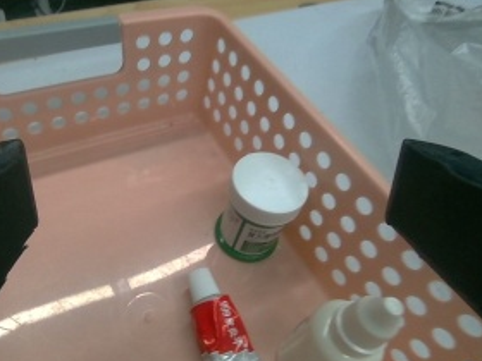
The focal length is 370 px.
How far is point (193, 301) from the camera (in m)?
0.191
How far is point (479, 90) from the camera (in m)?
0.213
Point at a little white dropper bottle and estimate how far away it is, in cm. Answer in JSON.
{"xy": [331, 353], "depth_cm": 14.4}
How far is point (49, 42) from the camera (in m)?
0.202
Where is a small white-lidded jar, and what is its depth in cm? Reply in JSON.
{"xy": [269, 189], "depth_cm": 18.6}
